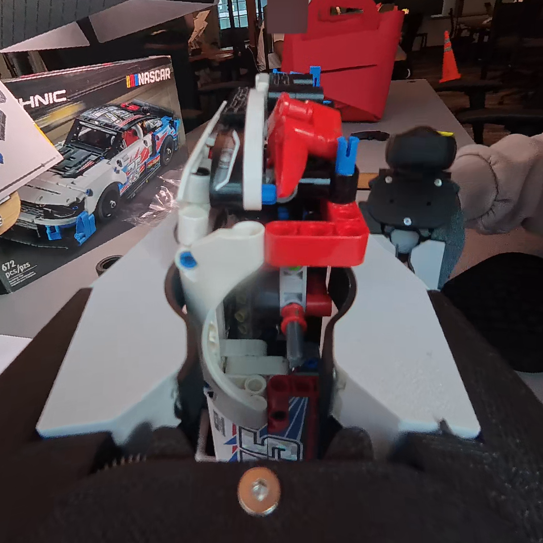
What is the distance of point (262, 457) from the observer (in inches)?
5.47

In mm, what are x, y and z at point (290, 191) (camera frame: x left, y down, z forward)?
(-4, -19, 84)

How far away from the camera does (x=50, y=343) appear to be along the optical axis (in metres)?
0.077

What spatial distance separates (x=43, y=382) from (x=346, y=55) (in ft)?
3.342

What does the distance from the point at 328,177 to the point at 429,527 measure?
0.070 metres

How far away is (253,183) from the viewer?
0.272 ft

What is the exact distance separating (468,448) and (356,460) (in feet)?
0.066

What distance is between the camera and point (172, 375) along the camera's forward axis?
0.234 ft

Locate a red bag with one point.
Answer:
(348, 57)

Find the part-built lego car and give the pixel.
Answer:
[269, 215]

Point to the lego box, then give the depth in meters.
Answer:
[97,150], 0.536 meters

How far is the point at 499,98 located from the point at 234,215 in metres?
5.304

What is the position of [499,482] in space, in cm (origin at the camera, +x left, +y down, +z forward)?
(-3.5, 3.2, 5.9)

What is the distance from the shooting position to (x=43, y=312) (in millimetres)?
461

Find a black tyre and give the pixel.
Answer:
[110,263]

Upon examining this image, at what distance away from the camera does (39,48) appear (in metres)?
0.473

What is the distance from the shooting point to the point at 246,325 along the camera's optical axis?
0.366 feet

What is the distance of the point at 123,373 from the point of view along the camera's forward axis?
71mm
